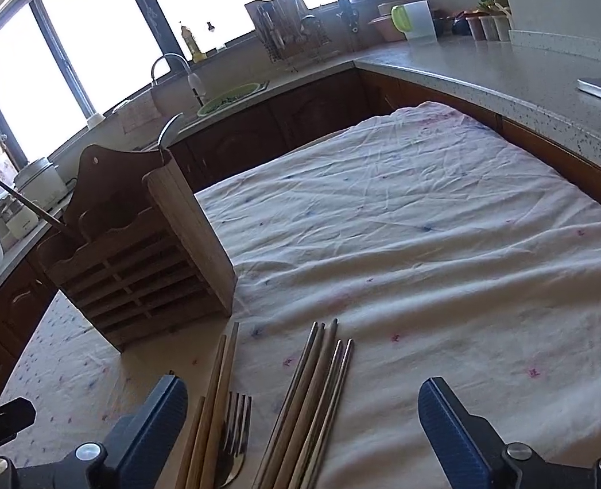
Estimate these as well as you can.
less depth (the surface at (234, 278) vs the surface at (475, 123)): The surface at (234, 278).
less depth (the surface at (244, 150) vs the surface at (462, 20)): The surface at (462, 20).
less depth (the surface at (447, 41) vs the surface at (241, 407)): The surface at (241, 407).
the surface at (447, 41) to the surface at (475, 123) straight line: 73.1 cm.
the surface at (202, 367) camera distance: 25.9 cm.
